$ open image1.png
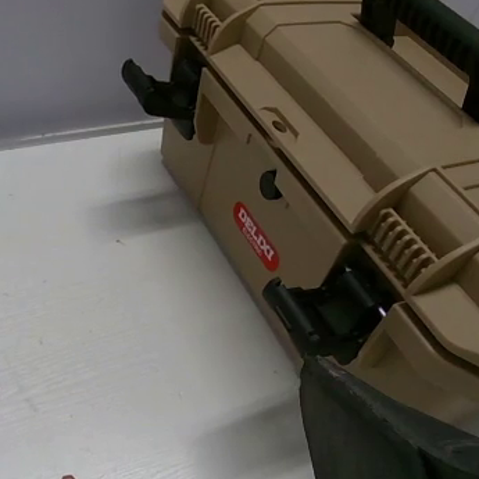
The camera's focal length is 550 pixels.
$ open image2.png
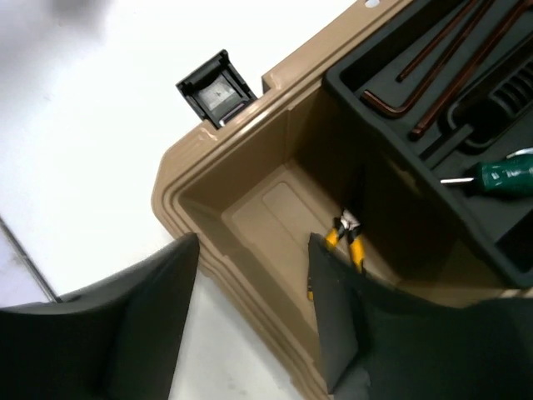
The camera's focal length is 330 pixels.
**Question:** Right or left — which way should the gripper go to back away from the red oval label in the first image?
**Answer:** left

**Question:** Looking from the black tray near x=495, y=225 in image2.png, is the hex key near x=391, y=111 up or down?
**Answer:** up

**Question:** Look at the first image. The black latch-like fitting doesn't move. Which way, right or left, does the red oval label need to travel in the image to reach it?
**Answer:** left

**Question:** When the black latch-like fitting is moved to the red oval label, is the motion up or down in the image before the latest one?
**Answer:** down

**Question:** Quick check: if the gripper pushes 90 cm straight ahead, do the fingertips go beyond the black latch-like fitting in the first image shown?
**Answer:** yes

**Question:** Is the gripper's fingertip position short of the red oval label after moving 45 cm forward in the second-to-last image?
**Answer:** no

